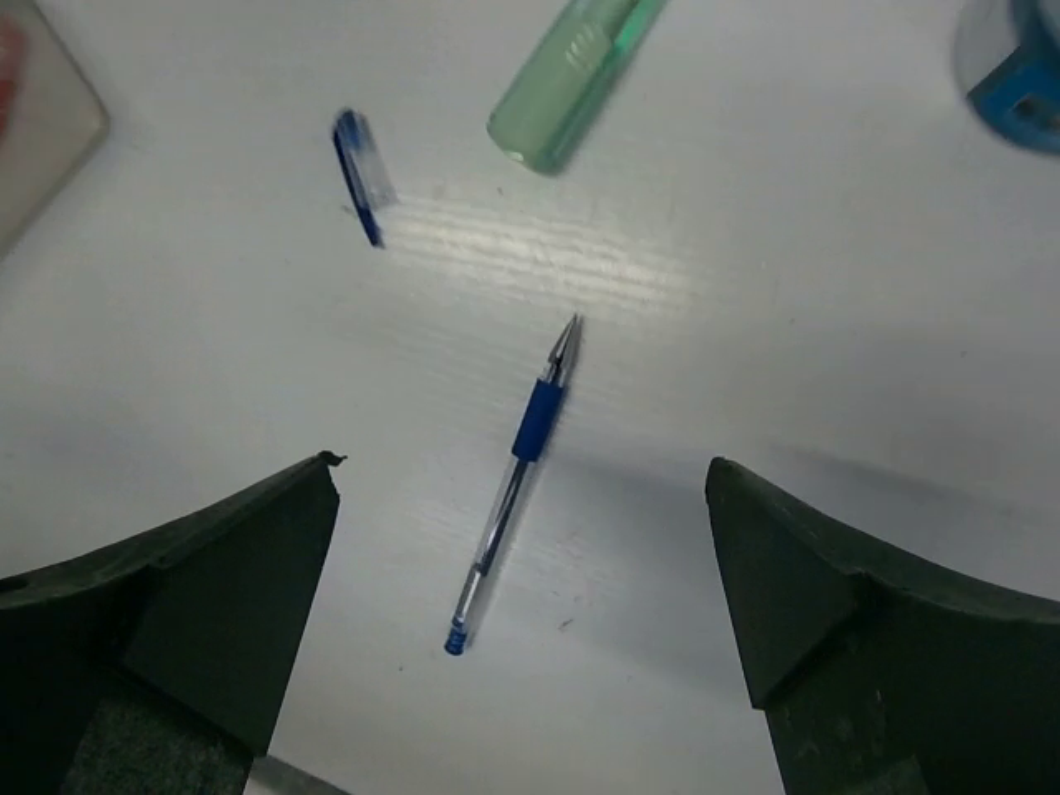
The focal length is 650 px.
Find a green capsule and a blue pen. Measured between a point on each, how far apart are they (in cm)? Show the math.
Green capsule: at (572, 68), depth ≈ 21.0 cm
Blue pen: at (517, 487), depth ≈ 24.0 cm
Gap in the image plane ≈ 14.2 cm
Depth gap = 24.0 - 21.0 = 3.0 cm
Straight-line distance = √(gap in the image plane² + depth gap²) = √(14.2² + 3.0²) = 14.5 cm
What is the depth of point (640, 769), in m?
0.240
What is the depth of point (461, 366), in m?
0.243
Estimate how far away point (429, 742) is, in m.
0.263
